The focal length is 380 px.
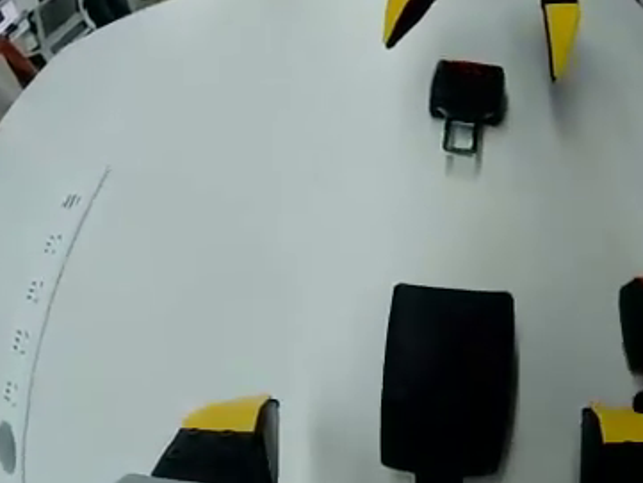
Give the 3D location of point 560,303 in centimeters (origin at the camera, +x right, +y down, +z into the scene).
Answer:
(10.7, 3.0, 14.7)

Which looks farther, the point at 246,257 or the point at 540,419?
the point at 246,257

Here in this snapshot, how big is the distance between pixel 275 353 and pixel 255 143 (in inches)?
5.64

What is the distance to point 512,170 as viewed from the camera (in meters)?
0.194

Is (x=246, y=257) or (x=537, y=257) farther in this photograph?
(x=246, y=257)

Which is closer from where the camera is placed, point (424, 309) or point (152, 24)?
point (424, 309)

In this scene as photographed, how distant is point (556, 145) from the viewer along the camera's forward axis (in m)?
0.197

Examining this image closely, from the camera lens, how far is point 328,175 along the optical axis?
21.8 cm

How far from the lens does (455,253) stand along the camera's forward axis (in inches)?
6.82

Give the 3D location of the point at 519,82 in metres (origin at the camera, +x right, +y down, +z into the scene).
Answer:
(0.141, -0.120, 0.236)

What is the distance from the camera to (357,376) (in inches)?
6.03

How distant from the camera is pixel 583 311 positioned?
0.141 metres

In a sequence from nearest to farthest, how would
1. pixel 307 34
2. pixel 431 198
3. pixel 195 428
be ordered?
1. pixel 195 428
2. pixel 431 198
3. pixel 307 34

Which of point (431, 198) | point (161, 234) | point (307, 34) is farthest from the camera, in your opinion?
point (307, 34)

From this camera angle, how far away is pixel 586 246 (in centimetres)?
15.7

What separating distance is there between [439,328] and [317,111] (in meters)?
0.182

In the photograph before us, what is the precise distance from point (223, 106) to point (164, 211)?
0.337ft

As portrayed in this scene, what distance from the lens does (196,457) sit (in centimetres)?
8.1

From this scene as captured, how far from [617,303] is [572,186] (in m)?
0.075

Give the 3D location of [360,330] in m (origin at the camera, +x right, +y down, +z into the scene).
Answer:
(0.016, 0.039, 0.164)

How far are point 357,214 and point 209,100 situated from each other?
0.182m

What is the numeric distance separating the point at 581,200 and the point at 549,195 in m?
0.020

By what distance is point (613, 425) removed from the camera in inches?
2.76
